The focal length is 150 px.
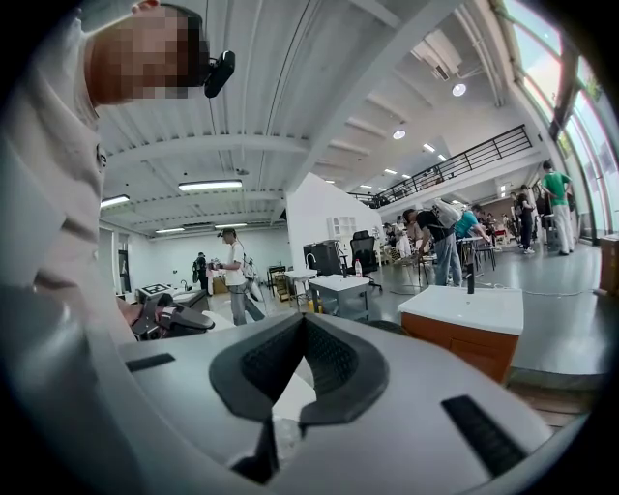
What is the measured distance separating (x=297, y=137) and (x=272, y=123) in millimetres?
498

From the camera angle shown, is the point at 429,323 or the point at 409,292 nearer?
the point at 429,323

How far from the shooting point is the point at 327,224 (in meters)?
4.35

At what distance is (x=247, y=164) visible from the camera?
2436 mm

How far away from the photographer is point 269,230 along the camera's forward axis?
5.25 m

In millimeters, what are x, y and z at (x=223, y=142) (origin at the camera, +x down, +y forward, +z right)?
(-1387, 1608, -1166)

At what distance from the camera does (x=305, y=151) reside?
2.10m

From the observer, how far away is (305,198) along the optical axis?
402.4 cm

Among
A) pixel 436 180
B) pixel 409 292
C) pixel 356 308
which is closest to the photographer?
pixel 356 308

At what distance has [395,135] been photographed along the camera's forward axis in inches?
177.00

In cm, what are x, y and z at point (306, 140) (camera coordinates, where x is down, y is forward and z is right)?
(-164.9, 206.4, -4.1)

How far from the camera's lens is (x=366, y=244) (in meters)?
2.76

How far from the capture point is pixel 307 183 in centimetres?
411.2

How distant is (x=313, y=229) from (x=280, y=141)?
251.0 cm

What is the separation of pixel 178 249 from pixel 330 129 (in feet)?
19.78

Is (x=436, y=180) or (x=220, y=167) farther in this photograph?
(x=436, y=180)

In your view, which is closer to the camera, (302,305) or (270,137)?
(270,137)

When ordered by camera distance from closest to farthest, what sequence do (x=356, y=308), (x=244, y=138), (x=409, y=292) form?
1. (x=356, y=308)
2. (x=244, y=138)
3. (x=409, y=292)

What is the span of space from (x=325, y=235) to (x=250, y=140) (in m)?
3.08

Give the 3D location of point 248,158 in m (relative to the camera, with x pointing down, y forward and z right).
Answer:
(-1.502, 2.252, -1.066)

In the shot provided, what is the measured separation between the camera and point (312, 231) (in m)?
4.05

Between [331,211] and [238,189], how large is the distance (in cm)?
273.1

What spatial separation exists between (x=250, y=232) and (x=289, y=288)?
2.64 metres
